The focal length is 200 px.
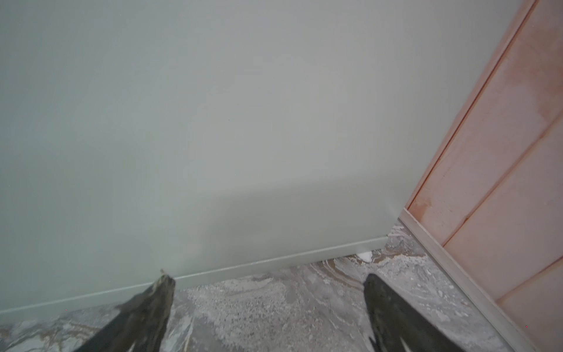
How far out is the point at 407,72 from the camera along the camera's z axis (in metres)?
0.113

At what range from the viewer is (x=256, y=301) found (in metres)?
0.186

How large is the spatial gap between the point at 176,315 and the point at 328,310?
0.138 meters

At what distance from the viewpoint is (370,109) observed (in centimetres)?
12.2

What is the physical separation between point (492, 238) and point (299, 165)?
0.874ft

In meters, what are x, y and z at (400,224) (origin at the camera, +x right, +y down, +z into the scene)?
(0.168, 0.062, 0.249)

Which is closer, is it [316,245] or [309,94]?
[309,94]

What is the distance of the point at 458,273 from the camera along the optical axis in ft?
0.814

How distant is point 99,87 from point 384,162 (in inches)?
7.06

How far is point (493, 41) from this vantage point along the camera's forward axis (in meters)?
0.112

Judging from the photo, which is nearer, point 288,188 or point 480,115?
point 288,188

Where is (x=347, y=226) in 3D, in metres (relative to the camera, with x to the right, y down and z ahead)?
(0.078, 0.050, 0.192)

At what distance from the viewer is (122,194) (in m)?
0.122

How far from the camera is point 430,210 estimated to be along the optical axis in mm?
294

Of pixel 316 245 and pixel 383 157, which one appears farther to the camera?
pixel 316 245

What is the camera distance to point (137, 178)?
0.385ft

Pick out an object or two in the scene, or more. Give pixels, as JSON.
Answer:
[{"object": "plank wall", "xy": [502, 182]}]

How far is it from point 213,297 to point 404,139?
20.8 centimetres
